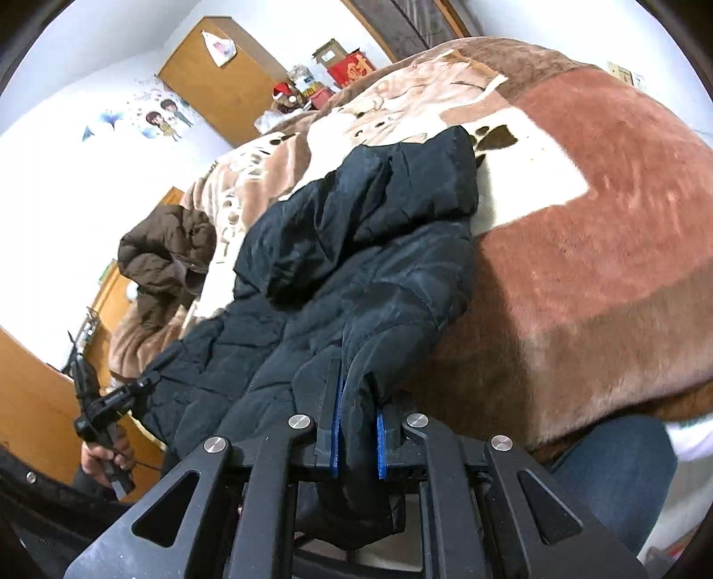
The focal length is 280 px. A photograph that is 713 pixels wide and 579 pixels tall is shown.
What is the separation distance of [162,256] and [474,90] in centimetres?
116.0

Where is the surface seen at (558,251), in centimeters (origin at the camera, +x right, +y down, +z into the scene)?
(19.5, -4.6, 20.7)

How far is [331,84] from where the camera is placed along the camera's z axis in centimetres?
213.7

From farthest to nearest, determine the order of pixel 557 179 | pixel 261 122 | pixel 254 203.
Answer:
pixel 261 122, pixel 254 203, pixel 557 179

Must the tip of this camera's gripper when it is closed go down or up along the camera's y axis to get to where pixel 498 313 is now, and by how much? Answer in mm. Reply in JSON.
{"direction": "up", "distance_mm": 24}

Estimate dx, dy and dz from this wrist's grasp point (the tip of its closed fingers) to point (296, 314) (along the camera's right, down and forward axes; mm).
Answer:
(-80, -17, 238)

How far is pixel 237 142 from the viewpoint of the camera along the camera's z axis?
226.3cm

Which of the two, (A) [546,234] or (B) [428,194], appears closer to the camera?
(A) [546,234]

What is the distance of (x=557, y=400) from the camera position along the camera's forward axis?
14.9cm

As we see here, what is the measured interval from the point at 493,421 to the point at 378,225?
23.7 centimetres

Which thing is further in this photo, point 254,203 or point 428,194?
point 254,203

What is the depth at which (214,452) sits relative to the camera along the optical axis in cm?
6.1

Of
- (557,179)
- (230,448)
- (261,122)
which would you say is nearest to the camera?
(230,448)

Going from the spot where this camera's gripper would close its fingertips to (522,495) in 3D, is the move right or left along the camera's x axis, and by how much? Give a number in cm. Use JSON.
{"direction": "right", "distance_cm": 4.0}

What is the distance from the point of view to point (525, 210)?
26.0cm

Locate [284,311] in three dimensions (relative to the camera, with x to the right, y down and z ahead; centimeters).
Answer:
(-10.3, 1.8, 39.4)

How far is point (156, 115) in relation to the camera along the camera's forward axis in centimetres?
152.8

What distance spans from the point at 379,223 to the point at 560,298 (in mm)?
210

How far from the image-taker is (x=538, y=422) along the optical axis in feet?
0.497

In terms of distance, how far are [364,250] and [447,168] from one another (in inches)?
5.59

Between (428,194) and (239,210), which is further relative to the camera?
(239,210)

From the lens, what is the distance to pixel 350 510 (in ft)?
0.254

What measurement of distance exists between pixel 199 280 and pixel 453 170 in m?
0.852

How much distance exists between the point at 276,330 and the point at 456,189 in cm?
29.6

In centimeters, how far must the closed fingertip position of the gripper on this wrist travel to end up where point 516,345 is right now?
14.7

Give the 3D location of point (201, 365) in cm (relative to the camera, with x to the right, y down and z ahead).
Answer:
(-23.2, 10.0, 36.3)

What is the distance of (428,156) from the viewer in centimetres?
29.6
